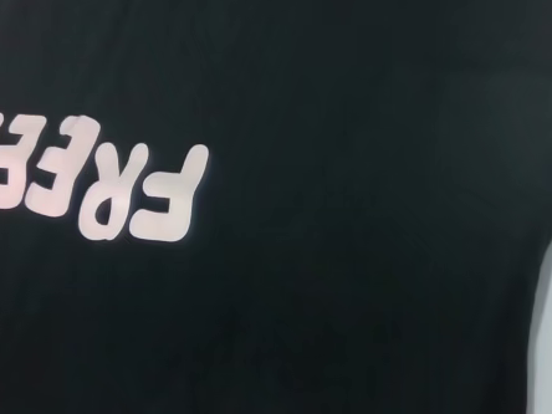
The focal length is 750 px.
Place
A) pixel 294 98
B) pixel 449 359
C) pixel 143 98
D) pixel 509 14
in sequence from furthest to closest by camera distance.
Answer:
pixel 143 98
pixel 294 98
pixel 509 14
pixel 449 359

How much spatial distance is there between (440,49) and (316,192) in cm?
7.5

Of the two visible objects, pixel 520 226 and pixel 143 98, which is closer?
pixel 520 226

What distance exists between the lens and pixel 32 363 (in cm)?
35.2

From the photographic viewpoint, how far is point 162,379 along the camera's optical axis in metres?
0.311

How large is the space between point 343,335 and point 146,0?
0.734 feet

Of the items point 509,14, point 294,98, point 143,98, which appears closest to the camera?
point 509,14

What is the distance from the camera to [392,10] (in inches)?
12.58

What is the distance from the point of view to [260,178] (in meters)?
0.323

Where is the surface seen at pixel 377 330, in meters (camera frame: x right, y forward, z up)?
(0.036, 0.268, -0.044)

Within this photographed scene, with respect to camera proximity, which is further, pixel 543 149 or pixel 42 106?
pixel 42 106

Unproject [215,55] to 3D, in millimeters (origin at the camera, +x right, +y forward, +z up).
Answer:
(-28, 365, 72)

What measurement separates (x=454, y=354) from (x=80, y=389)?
17.0cm

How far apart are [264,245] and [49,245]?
127mm

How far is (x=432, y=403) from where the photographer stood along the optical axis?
24.8cm

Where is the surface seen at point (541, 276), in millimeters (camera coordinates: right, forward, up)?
(88, 246, -23)

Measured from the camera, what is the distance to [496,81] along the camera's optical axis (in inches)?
11.06

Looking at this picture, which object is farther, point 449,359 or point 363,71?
point 363,71

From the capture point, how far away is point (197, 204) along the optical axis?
0.336m

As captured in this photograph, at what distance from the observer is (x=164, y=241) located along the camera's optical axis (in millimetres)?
338

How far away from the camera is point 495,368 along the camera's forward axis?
0.792 feet

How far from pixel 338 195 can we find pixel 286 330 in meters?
0.057

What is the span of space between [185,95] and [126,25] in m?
0.070
